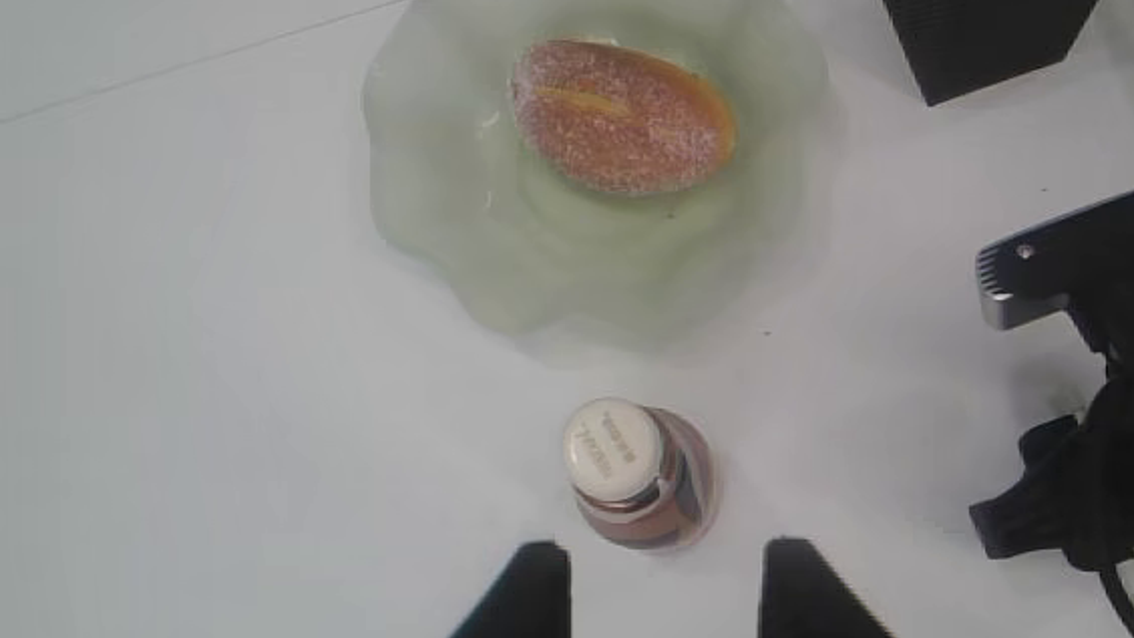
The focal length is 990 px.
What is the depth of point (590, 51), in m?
0.462
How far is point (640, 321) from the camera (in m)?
0.462
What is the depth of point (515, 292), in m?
0.464
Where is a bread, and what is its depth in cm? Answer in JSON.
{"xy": [628, 123], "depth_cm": 44.9}
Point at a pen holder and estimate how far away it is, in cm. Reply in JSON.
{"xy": [976, 31], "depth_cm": 43.7}
